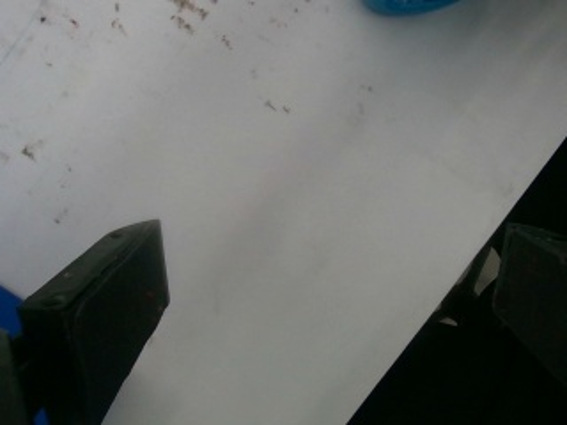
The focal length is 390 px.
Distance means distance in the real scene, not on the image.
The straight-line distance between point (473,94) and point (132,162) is 0.24 metres.
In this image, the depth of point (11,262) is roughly 0.25 metres.
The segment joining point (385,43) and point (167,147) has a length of 0.16 metres.
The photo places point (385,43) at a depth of 0.26 metres.
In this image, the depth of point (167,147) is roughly 0.25 metres.
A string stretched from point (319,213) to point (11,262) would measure 0.20 metres.
